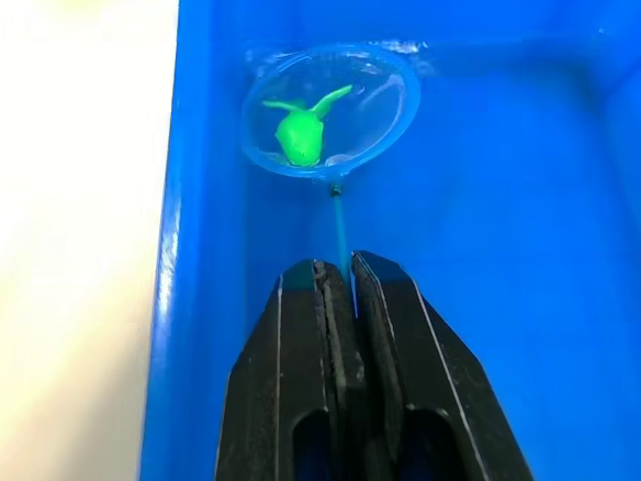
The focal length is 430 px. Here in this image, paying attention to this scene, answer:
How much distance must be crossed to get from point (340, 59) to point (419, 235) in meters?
0.08

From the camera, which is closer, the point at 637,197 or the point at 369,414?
the point at 369,414

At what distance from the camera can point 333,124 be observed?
0.18 meters

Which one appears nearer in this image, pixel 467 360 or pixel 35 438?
pixel 467 360

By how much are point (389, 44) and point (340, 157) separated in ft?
0.26

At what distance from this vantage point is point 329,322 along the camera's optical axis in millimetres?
70

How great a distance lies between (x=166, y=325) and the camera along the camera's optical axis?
0.300ft

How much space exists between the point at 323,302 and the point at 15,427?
0.18 m

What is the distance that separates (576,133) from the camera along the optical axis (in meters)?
0.20

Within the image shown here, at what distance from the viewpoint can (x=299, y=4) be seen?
0.615 ft

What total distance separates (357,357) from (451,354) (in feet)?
0.04

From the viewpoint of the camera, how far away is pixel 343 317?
0.07 meters

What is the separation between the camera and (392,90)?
0.560ft

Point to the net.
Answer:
(325, 109)

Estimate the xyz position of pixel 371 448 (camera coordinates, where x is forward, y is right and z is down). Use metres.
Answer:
(0.061, 0.007, 0.029)

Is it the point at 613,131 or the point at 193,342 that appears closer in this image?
the point at 193,342

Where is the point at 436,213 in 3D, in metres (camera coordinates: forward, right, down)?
(0.189, 0.050, -0.012)

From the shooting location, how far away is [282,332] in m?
0.07
